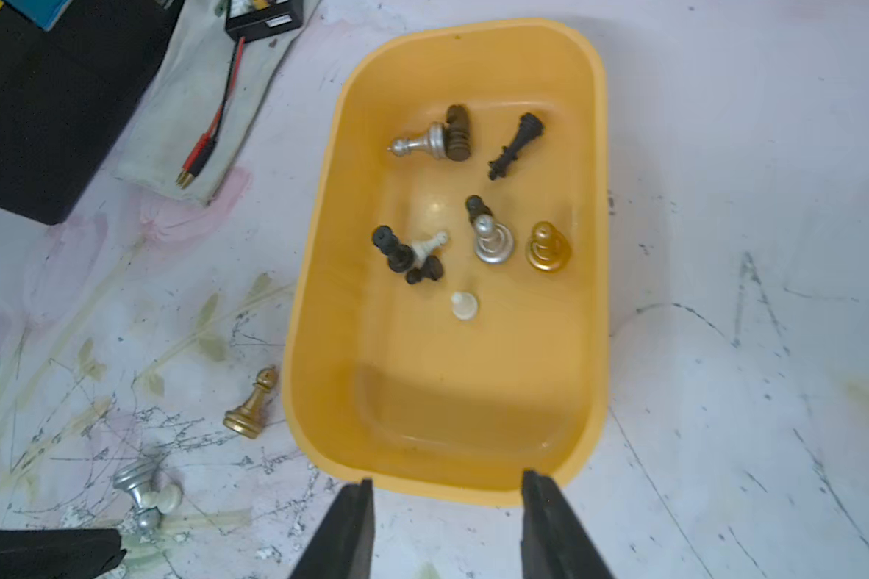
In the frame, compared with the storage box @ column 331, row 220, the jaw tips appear lower.
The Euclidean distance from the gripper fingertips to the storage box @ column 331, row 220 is 0.22 m.
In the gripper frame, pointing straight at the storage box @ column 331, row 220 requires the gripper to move down.
